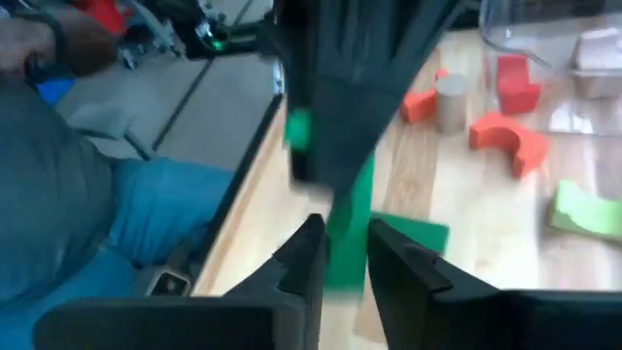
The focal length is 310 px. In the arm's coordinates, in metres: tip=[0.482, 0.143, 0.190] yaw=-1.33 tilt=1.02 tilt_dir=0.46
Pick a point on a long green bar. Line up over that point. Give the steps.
Long green bar: at (347, 210)
Going straight down, the gripper lands at: (346, 230)
Offset right in the image ≈ 0.003 m
Offset up in the image ≈ 0.001 m
Image right, in the arm's axes = (cos(yaw), sin(yaw)) = (cos(-1.33), sin(-1.33)) = (0.238, -0.971)
Image up, in the arm's axes = (-sin(yaw), cos(yaw)) = (0.971, 0.238)
Move = offset right * image right + offset up * image up = 0.003 * (0.238, -0.971) + 0.001 * (0.971, 0.238) = (0.002, -0.003) m
New position = tip + move = (0.482, 0.143) + (0.002, -0.003) = (0.484, 0.140) m
Distance to move = sqrt(0.002^2 + (-0.003)^2) = 0.004 m
Lined up to begin with (within 0.02 m)? 0.004 < 0.02, so yes
